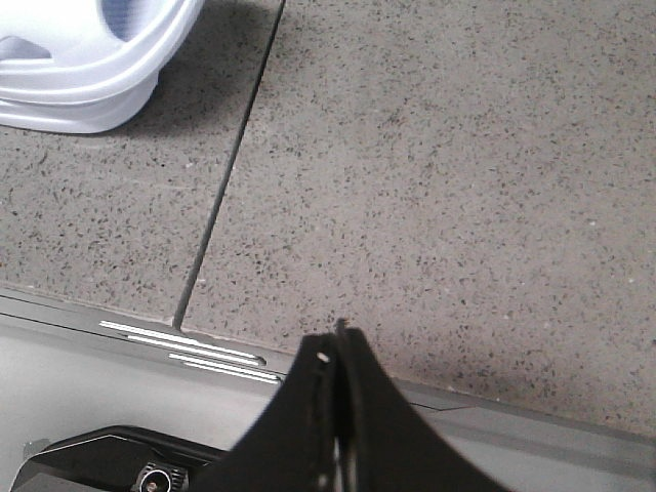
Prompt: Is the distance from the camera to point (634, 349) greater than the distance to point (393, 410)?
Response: yes

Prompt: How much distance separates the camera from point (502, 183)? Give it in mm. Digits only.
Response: 282

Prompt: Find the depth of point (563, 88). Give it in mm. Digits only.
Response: 306

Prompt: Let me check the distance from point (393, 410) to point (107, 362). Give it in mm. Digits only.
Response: 1156

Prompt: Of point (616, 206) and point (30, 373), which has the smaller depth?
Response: point (616, 206)

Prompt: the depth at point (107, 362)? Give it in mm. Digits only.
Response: 1101

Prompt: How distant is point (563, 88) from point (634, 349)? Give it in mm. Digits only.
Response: 155

